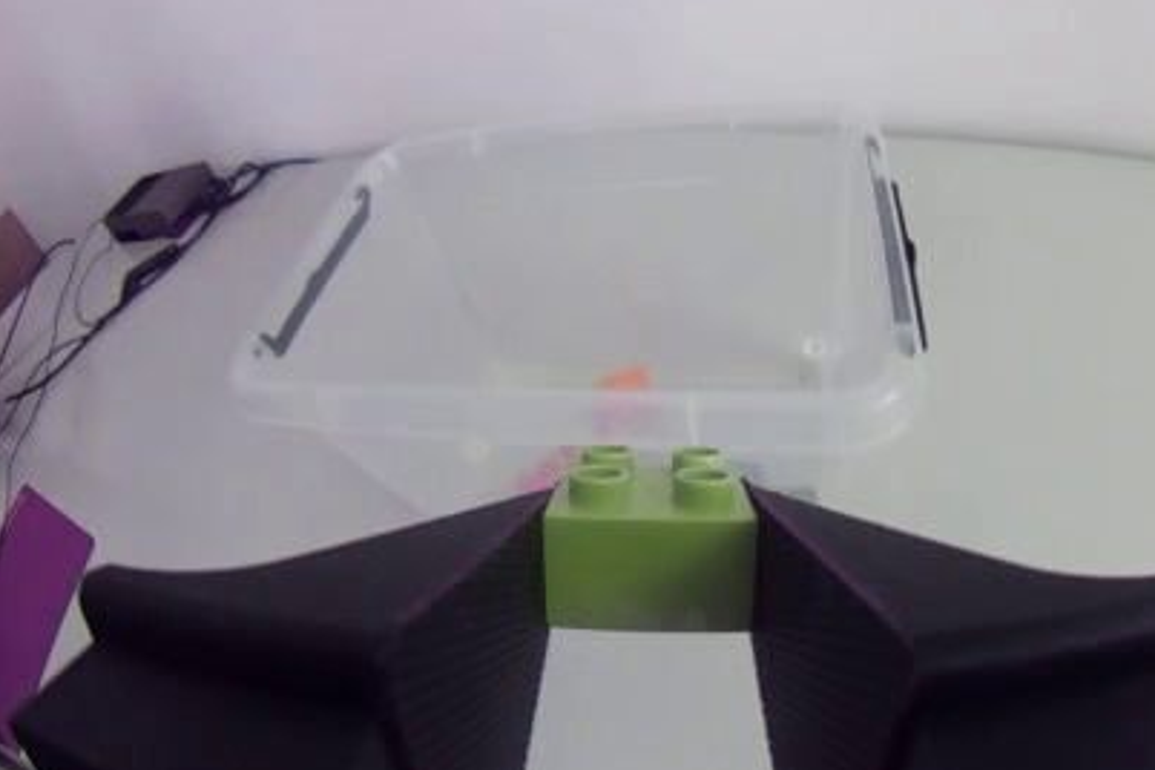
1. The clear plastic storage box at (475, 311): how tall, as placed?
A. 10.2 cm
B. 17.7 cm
B. 17.7 cm
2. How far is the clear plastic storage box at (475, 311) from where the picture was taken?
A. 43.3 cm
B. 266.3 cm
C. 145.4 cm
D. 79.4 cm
A. 43.3 cm
